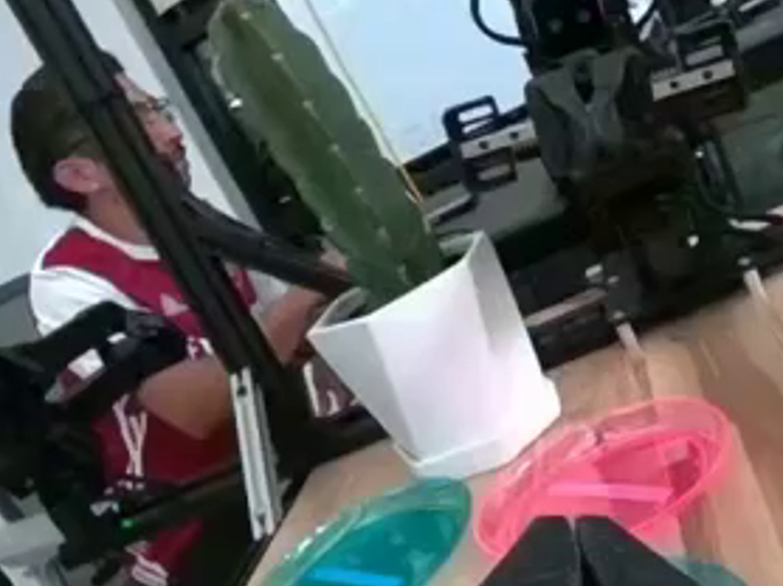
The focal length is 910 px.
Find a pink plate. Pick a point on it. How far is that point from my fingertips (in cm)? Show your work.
Where the fingertips would meet: pixel (579, 551), depth ≈ 10.9 cm
Pink plate: pixel (626, 466), depth ≈ 55.9 cm
Forward = object depth - fingertip depth = 55.9 - 10.9 = 45.0 cm
Right of the fingertips ≈ 7.2 cm
Down from the fingertips ≈ 2.4 cm
Straight-line distance = sqrt(forward^2 + right^2 + down^2) = sqrt(45.0^2 + 7.2^2 + 2.4^2) = 45.6 cm
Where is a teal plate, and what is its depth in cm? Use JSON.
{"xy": [370, 559], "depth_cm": 60.0}
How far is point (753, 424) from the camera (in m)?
0.533
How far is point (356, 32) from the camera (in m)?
3.376
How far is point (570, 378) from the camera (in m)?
0.741
